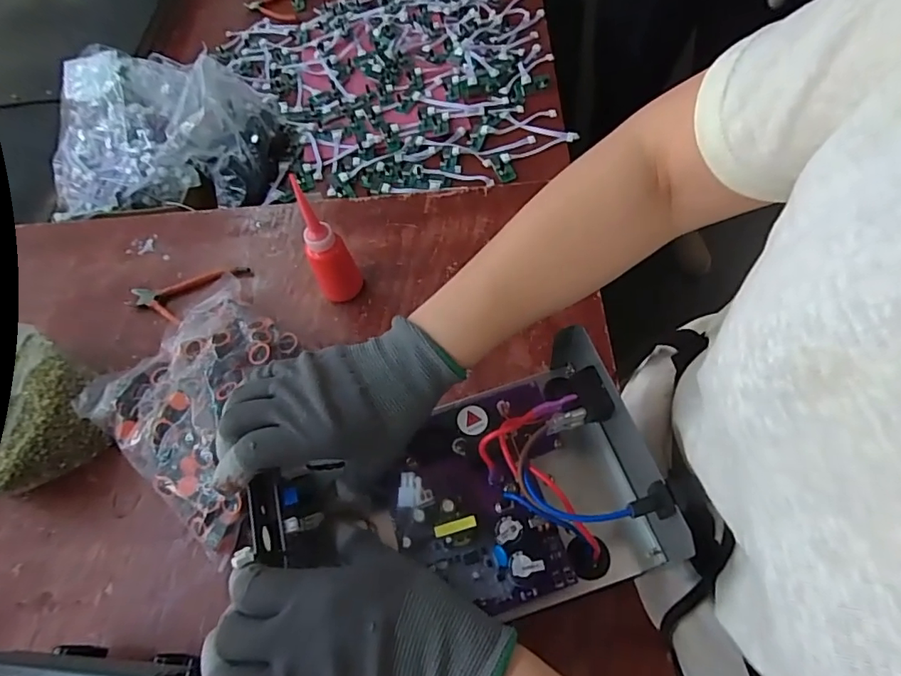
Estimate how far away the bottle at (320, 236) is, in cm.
55.6
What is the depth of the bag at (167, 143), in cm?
82.3
